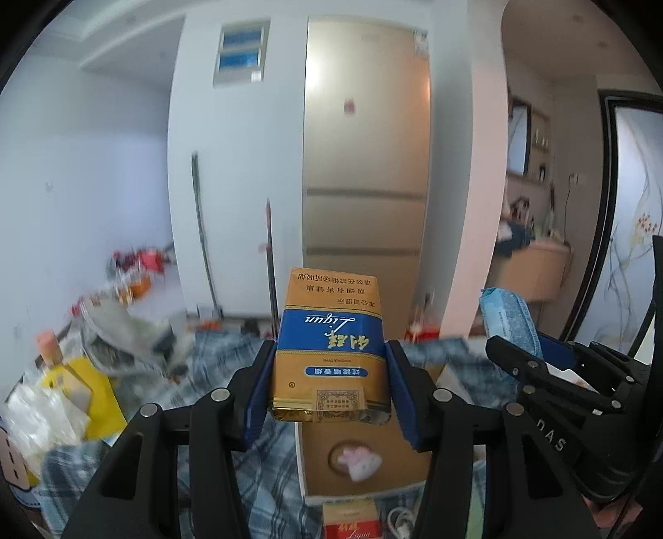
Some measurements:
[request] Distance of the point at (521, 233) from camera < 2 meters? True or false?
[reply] True
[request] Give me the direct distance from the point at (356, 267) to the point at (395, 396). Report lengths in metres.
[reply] The distance is about 1.02 meters.
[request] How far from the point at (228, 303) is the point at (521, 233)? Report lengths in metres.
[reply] About 1.94 meters apart.
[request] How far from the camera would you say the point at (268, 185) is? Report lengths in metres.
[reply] Estimated at 1.41 meters.
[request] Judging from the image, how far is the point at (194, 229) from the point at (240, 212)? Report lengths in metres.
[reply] Somewhere around 0.35 meters.
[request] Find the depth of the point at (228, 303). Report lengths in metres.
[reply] Depth: 1.72 meters.
